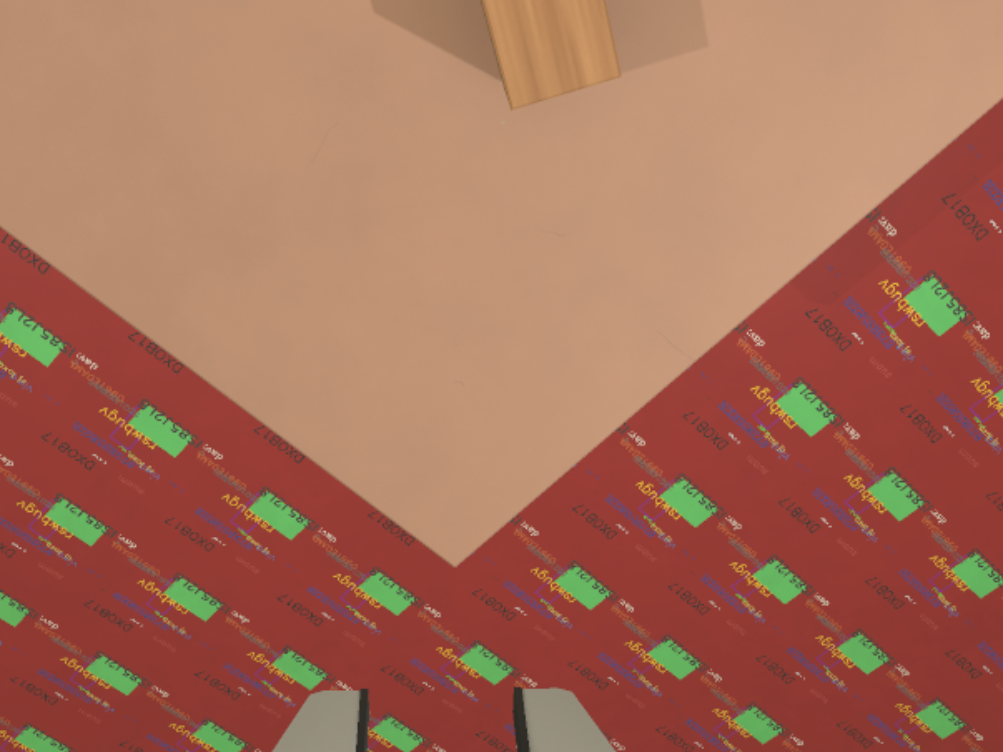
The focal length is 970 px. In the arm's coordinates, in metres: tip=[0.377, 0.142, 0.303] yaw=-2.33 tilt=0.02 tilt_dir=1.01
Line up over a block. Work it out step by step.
Block: pixel (546, 14)
Where the gripper would land: (438, 110)
Error right in the image ≈ 0.039 m
Error up in the image ≈ 0.048 m
Image right, in the arm's axes = (cos(yaw), sin(yaw)) = (cos(-2.33), sin(-2.33)) = (-0.688, -0.725)
Image up, in the arm's axes = (-sin(yaw), cos(yaw)) = (0.725, -0.688)
Move = error right × image right + error up × image up = 0.039 × (-0.688, -0.725) + 0.048 × (0.725, -0.688) = (0.008, -0.061) m
New position = tip + move = (0.377, 0.142) + (0.008, -0.061) = (0.385, 0.081) m
Length of the move = √(0.008² + (-0.061)²) = 0.062 m
Lined up before the move (within 0.02 m)? 0.062 ≥ 0.02, so no
